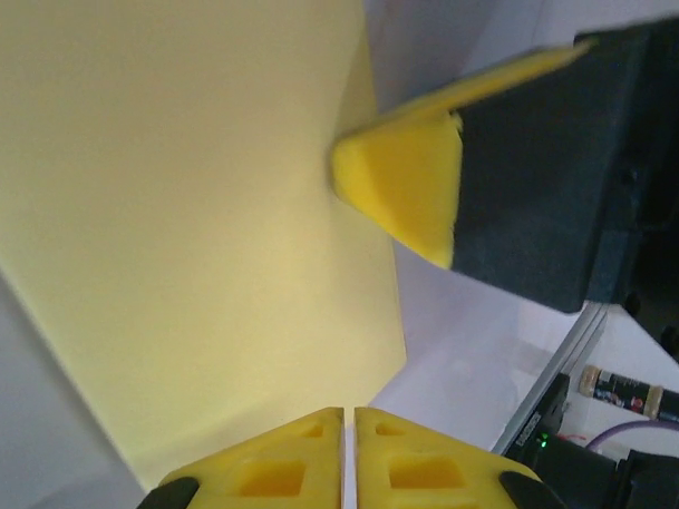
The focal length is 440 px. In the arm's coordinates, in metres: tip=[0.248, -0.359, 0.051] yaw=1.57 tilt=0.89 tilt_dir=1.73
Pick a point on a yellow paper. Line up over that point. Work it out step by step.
Yellow paper: pixel (171, 236)
Where the gripper would land: (247, 375)
Offset right in the image ≈ -0.016 m
Offset up in the image ≈ 0.041 m
Image right, in the arm's axes = (cos(yaw), sin(yaw)) = (cos(1.57), sin(1.57)) = (0.001, 1.000)
Image up, in the arm's axes = (-sin(yaw), cos(yaw)) = (-1.000, 0.001)
Move = offset right × image right + offset up × image up = -0.016 × (0.001, 1.000) + 0.041 × (-1.000, 0.001) = (-0.041, -0.016) m
Target = tip + move = (0.248, -0.359) + (-0.041, -0.016) = (0.207, -0.375) m
Distance to move = √((-0.041)² + (-0.016)²) = 0.044 m
Already lined up (within 0.02 m)? 0.044 ≥ 0.02, so no
